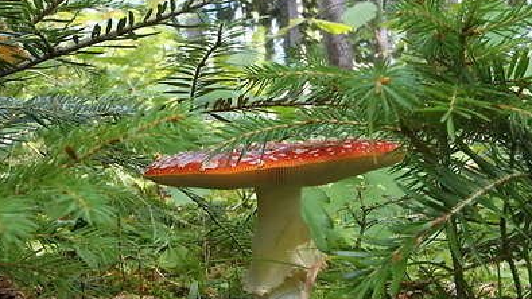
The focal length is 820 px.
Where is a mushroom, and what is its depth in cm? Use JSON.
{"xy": [278, 221], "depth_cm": 53.0}
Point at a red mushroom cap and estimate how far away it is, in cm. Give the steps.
Pixel: (275, 163)
Opposite edges: (143, 174), (402, 155)
Size in the image = √((402 - 143)² + (174 - 155)²) = 260 px
True size ≈ 14.7 cm
Distance = focal length × true size / size in the image = 820 × 14.7 / 260 = 46.4 cm
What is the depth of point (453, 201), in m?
0.34
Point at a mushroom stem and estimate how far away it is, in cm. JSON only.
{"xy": [280, 275], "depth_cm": 53.3}
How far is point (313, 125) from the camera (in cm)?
37.2
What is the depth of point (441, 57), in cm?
35.9
